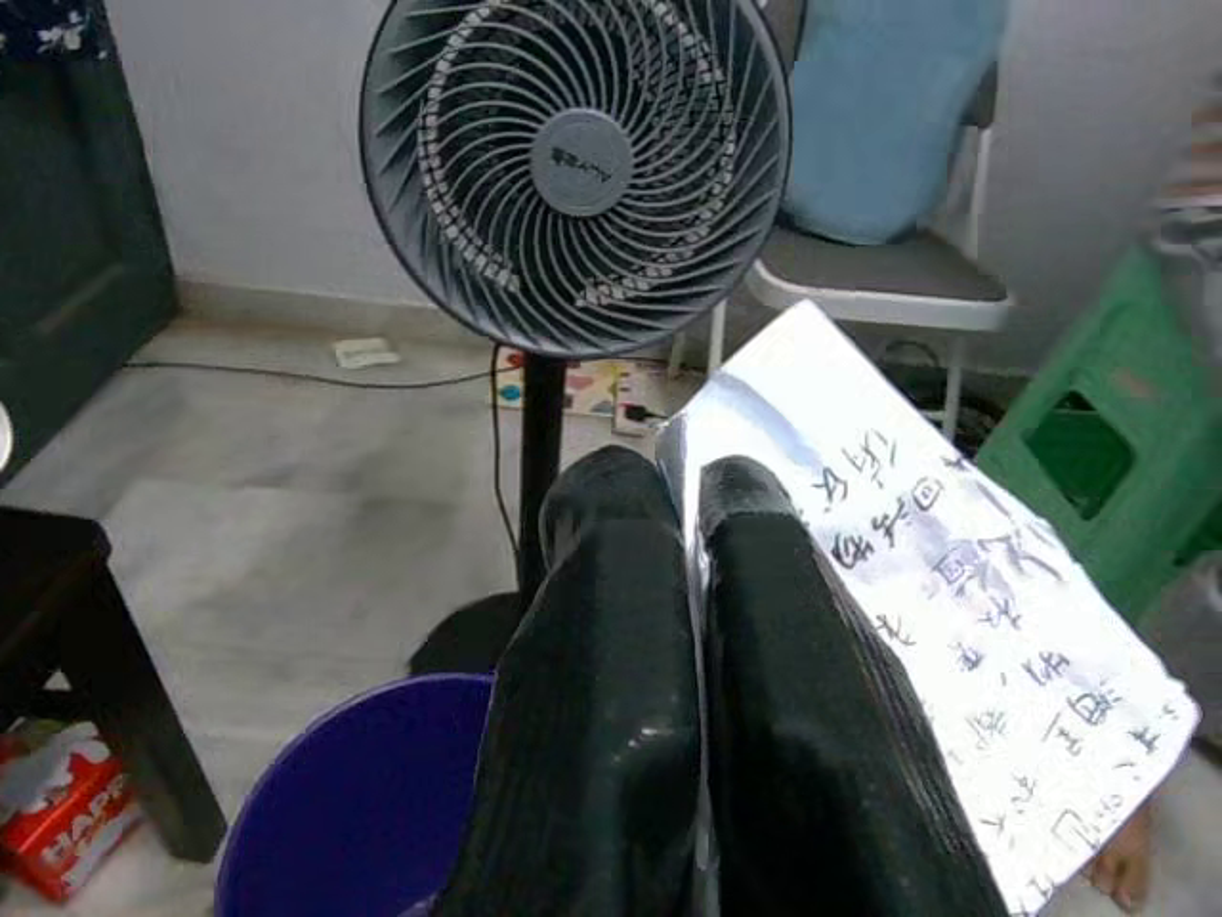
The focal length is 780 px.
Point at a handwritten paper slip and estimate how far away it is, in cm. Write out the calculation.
Location: (1062, 721)
Endpoints: (714, 377), (1123, 818)
Size in pixels = sqrt((1123 - 714)**2 + (818 - 377)**2) = 601 px
Real size ~ 8.1 cm
Distance from the camera = focal length * real size / size in pixels = 780 * 8.1 / 601 = 10.5 cm
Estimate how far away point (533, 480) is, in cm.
74.1
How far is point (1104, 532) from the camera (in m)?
0.926
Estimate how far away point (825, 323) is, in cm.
11.2
